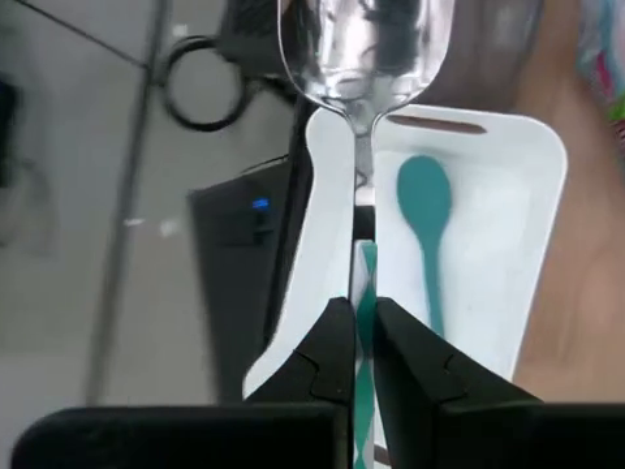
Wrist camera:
Question: Out of the point at (x=20, y=267) and the silver spoon at (x=357, y=55), which is closer in? Answer in a sentence.
Answer: In the comparison between the point at (x=20, y=267) and the silver spoon at (x=357, y=55), the closer to the camera is the silver spoon at (x=357, y=55).

Question: distance between the white tray at (x=518, y=235) and the silver spoon at (x=357, y=55)? Answer in a sentence.
Answer: Between the white tray at (x=518, y=235) and the silver spoon at (x=357, y=55), the distance is 200mm.

Question: Tell me the distance between the point at (x=492, y=319) and the teal spoon at (x=422, y=207). Answer in a sentence.
Answer: As the crow flies, the point at (x=492, y=319) to the teal spoon at (x=422, y=207) is 85mm.

Question: What depth does the camera see the white tray at (x=518, y=235) at? Answer in a sentence.
Answer: The z-distance from the camera to the white tray at (x=518, y=235) is 265mm.

Question: What is the distance between the camera and the teal spoon at (x=422, y=207)? Answer in a sentence.
Answer: The estimated depth of the teal spoon at (x=422, y=207) from the camera is 284mm.

Question: Given the point at (x=126, y=145) and the point at (x=492, y=319), return the one farther from the camera. Answer in a sentence.
Answer: When the point at (x=126, y=145) and the point at (x=492, y=319) are compared by camera distance, the farther is the point at (x=126, y=145).

